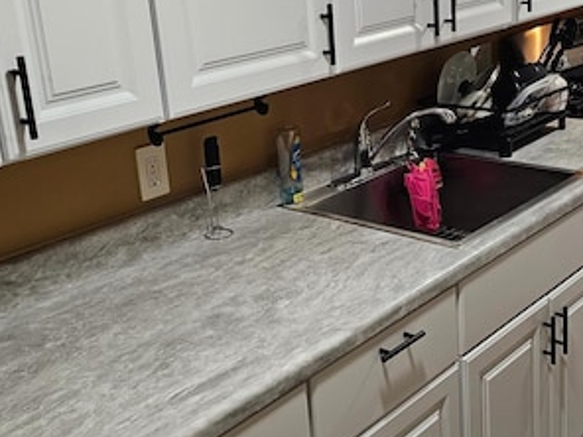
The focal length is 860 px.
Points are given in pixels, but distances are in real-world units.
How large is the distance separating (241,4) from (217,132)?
48 cm

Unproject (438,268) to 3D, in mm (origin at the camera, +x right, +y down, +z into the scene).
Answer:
(303, 103, 1756)

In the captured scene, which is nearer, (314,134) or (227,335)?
(227,335)

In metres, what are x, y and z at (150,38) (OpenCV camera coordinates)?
(-0.25, -0.33, 1.56)

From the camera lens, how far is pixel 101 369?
4.88ft

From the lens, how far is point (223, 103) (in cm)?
172

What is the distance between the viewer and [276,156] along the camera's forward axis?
7.41 feet

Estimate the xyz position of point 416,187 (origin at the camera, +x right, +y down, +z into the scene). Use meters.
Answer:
(0.30, -0.07, 2.05)

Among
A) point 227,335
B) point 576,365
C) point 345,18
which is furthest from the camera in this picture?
point 576,365

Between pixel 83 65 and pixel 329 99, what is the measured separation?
3.33 feet

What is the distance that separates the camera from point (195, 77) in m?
1.65

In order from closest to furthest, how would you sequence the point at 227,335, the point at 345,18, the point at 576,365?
the point at 227,335
the point at 345,18
the point at 576,365

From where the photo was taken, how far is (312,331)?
1548 millimetres

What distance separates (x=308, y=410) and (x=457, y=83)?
1496mm

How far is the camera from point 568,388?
89.0 inches

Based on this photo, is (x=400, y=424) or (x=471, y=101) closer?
(x=400, y=424)

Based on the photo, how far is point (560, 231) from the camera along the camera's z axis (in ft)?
6.91

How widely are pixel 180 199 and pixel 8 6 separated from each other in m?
0.76

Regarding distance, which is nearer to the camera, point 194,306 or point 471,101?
point 194,306

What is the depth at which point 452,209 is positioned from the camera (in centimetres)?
238

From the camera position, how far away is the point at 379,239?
6.38 ft

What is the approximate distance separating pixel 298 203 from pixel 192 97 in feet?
2.06

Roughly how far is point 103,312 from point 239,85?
1.70 feet
